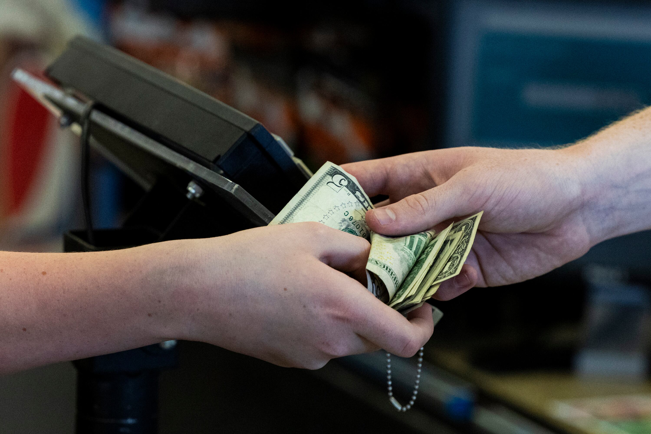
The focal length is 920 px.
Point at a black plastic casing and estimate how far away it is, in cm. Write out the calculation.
Pixel: (180, 118)
Edge pixels: (63, 52), (301, 185)
Apparent size = sqrt((301 - 63)^2 + (185 - 52)^2) = 273 px
Physical size ≈ 17.9 cm
Distance from the camera = focal length * physical size / apparent size = 920 * 17.9 / 273 = 60.3 cm
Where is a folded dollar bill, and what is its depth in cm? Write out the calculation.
Pixel: (387, 255)
Edge pixels: (299, 191), (453, 276)
Apparent size = sqrt((453 - 299)^2 + (276 - 191)^2) = 176 px
Physical size ≈ 11.3 cm
Distance from the camera = focal length * physical size / apparent size = 920 * 11.3 / 176 = 59.1 cm
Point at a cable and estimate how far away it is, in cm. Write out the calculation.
Pixel: (86, 170)
Edge pixels: (86, 105), (90, 244)
Apparent size = sqrt((90 - 86)^2 + (244 - 105)^2) = 139 px
Physical size ≈ 9.9 cm
Distance from the camera = focal length * physical size / apparent size = 920 * 9.9 / 139 = 65.5 cm
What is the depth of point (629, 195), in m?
0.752
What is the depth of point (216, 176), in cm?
55.5
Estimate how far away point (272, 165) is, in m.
0.584
